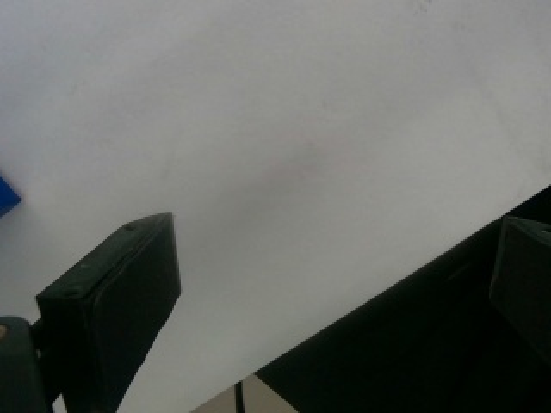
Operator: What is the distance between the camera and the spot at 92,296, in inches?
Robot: 2.5 in
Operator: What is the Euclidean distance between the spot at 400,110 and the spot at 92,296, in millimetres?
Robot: 162 mm
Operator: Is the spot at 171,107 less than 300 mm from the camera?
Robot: Yep
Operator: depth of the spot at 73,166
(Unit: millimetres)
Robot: 179 mm
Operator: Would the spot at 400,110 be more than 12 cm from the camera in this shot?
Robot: Yep
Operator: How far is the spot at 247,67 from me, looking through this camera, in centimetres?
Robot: 17.3 cm
